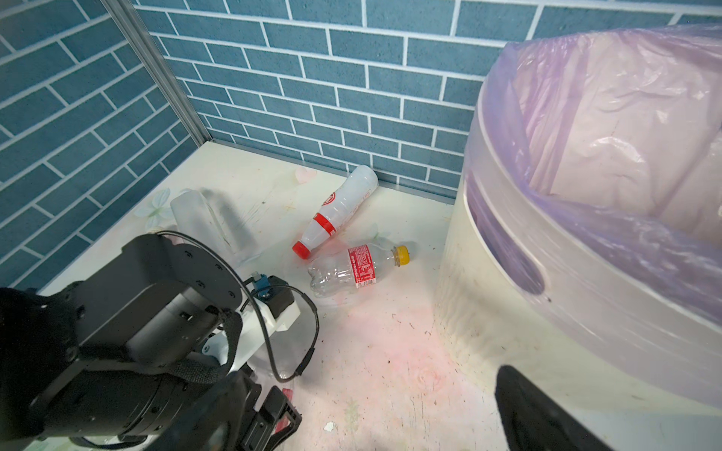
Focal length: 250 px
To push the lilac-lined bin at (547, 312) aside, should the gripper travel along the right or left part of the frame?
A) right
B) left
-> A)
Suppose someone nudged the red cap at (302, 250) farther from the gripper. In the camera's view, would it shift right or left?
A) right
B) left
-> B)
